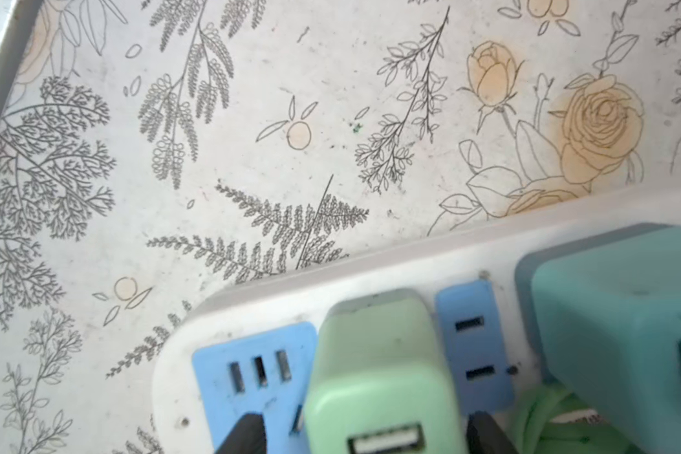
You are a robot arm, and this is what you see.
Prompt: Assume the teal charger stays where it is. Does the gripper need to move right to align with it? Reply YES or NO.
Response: YES

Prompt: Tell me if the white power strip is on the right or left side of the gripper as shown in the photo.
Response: right

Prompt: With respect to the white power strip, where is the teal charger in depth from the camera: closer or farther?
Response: closer

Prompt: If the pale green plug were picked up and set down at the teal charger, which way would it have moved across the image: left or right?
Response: right

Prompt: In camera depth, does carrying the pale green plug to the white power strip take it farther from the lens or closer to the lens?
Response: farther

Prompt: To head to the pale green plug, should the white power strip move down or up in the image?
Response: down

